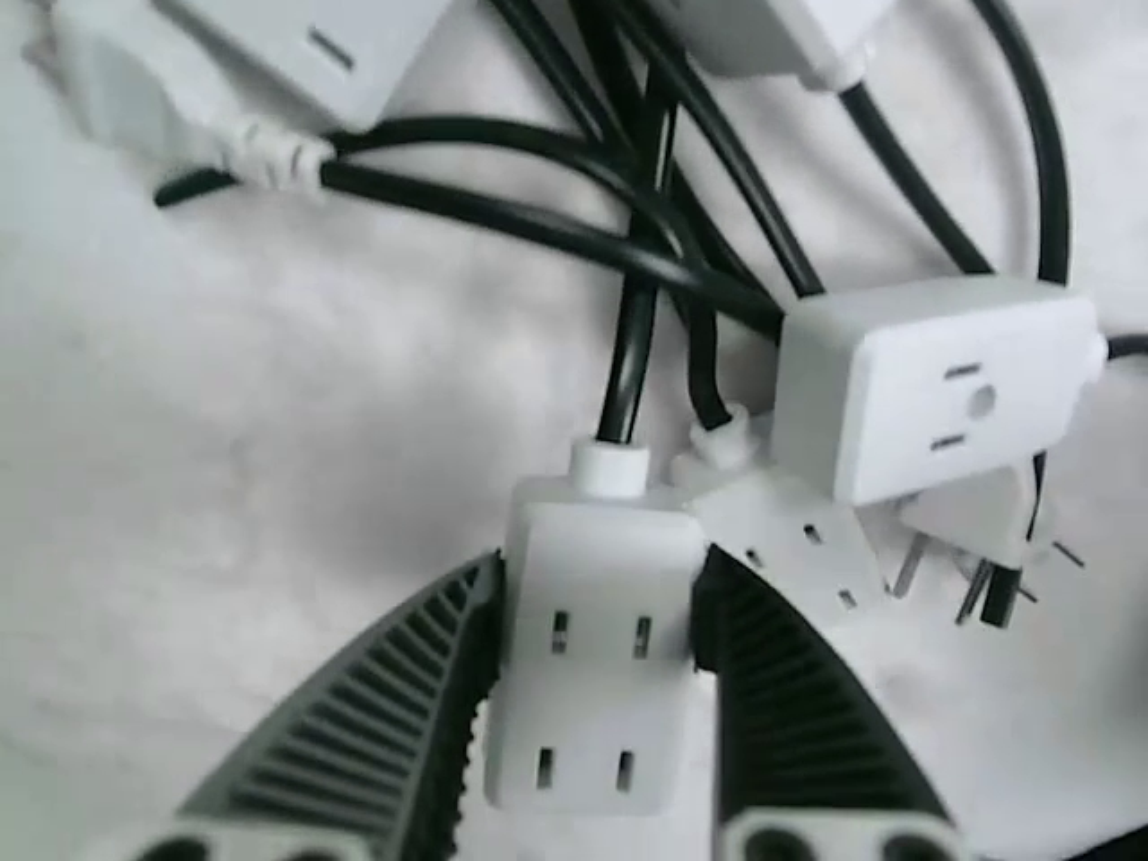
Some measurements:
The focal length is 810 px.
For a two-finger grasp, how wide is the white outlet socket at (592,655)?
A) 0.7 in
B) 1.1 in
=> B)
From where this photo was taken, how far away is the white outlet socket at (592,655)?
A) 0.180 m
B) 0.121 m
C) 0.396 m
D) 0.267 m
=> B)
